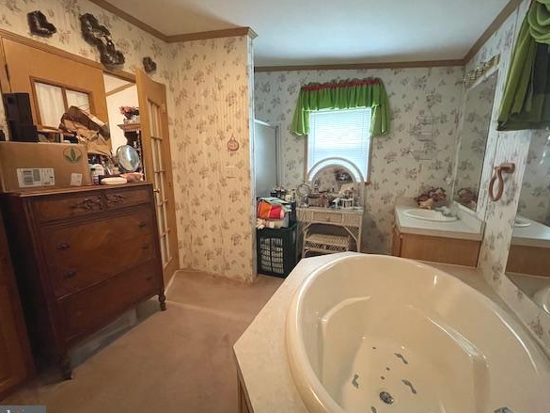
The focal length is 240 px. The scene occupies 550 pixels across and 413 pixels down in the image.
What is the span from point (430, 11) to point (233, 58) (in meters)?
1.52

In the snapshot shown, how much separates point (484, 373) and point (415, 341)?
426mm

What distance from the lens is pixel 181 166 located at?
2.42 meters

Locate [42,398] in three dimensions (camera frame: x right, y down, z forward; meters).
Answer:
(-1.24, 1.02, 1.26)

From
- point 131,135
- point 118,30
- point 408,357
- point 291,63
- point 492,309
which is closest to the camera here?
point 492,309

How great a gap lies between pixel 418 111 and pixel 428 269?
188 centimetres

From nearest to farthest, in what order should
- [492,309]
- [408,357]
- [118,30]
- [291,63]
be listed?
[492,309], [408,357], [118,30], [291,63]

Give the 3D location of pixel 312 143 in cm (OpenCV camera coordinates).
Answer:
(47, -80, 297)

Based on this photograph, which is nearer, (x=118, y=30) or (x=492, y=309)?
(x=492, y=309)

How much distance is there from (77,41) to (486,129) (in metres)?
3.04

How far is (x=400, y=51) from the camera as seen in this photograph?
2308 mm

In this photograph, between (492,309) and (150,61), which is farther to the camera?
(150,61)

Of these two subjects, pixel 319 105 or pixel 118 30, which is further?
pixel 319 105

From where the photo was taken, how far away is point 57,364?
144 cm

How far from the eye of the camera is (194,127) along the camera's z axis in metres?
2.29

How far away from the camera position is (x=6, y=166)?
114 cm

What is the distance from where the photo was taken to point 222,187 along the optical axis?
234 cm

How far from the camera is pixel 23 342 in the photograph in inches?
50.5

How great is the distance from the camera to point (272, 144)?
2.94 m

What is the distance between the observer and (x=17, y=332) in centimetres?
125

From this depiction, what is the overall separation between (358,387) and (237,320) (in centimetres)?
97

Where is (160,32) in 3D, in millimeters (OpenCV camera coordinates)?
(-1021, -1549, 2074)

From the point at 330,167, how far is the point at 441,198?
1.24 m
